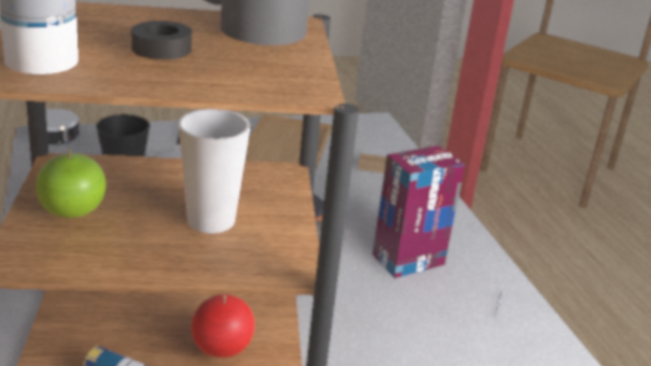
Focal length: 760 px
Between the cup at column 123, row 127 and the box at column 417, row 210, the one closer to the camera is the box.
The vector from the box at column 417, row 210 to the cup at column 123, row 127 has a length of 53.0 centimetres.
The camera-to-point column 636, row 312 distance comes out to 222.9 centimetres.
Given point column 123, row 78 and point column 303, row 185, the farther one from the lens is point column 303, row 185.
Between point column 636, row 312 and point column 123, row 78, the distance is 197.0 centimetres.
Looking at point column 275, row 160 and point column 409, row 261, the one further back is point column 275, row 160.
